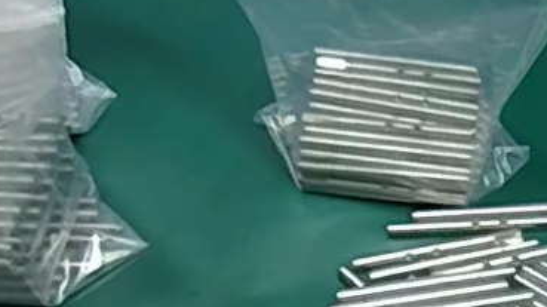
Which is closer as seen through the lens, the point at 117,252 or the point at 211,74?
the point at 117,252

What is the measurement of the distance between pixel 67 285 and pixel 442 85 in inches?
7.45

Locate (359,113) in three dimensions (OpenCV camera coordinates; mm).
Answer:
(40, -19, 386)

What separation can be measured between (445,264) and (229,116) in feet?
0.427

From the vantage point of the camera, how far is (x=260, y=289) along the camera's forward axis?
371 millimetres

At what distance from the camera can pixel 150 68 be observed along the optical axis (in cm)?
44.4

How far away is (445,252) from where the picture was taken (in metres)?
0.370

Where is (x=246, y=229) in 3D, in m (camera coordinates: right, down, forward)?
(-0.012, 0.035, 0.392)

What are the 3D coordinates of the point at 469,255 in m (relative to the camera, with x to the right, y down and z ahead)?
(0.087, 0.046, 0.367)

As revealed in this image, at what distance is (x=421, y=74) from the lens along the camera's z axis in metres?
0.390

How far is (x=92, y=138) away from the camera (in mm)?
428

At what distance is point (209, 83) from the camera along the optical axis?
42.9 centimetres

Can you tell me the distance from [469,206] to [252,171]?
10.5cm

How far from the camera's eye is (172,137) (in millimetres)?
423

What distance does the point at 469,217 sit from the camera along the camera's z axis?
37.9 centimetres

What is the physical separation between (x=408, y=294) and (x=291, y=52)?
0.128 m

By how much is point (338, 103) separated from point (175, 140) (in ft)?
0.282

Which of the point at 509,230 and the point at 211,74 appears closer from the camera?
the point at 509,230

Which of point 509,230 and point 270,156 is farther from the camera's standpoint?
point 270,156

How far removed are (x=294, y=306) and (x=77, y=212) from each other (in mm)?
105

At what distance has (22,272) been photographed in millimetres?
347
